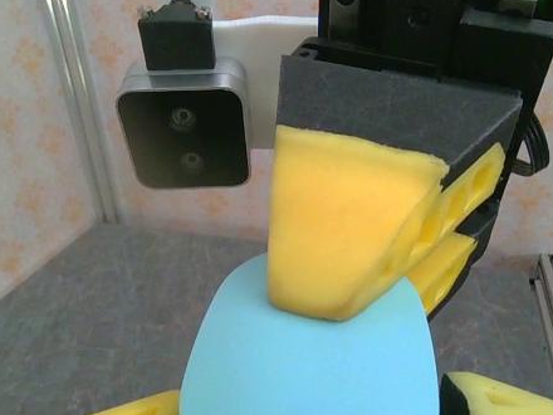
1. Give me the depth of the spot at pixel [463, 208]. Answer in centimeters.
10.6 cm
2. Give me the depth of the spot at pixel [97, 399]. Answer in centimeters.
52.9 cm
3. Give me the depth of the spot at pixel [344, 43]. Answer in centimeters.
14.0 cm
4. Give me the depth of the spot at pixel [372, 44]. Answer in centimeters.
14.1 cm
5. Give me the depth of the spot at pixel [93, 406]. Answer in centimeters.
51.8 cm
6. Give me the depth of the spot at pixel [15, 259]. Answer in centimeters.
74.4 cm
